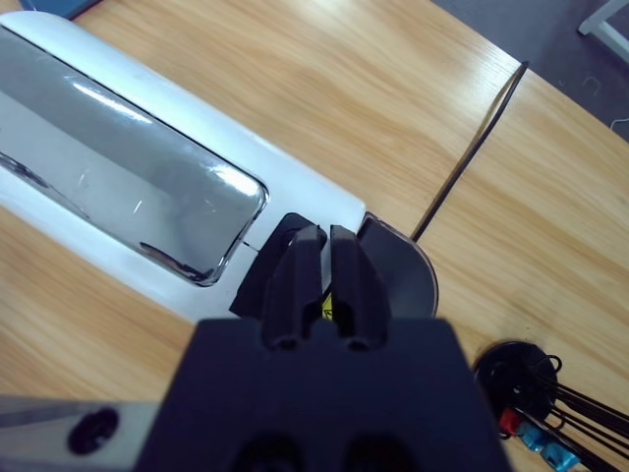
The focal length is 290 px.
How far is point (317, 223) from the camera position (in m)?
0.123

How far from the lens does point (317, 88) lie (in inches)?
13.68

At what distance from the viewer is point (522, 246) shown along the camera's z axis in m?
0.358

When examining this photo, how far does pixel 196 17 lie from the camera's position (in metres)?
0.340

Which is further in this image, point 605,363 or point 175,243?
point 605,363

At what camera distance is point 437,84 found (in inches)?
14.07

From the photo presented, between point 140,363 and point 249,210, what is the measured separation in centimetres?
30.2

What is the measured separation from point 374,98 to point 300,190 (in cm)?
28.4

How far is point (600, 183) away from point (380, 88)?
0.307 meters

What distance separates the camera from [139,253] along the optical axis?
11.8 cm

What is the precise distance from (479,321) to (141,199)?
0.368 metres

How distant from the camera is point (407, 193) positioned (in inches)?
13.76

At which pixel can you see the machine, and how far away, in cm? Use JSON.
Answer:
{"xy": [129, 188], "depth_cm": 11.4}

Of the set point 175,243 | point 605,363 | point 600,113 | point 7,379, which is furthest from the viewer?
point 600,113

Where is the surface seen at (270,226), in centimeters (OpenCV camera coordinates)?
(-2.1, -0.9, 11.9)

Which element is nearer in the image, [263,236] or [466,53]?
[263,236]

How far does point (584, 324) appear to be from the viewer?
36.1 cm

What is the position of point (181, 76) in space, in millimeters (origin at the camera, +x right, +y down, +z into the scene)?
(-164, -201, 336)
